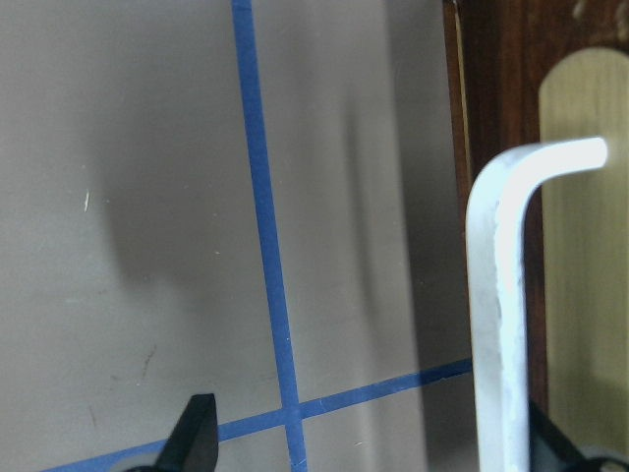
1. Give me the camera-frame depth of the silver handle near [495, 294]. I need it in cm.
about 12.8 centimeters
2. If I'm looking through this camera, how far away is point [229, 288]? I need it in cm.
about 24.1 centimeters
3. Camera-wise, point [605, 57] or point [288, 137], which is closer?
point [605, 57]
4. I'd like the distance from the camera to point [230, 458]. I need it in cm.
about 25.4 centimeters
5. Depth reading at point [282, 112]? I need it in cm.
about 23.8 centimeters
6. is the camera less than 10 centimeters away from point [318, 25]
no
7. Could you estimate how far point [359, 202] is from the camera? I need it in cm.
about 25.8 centimeters
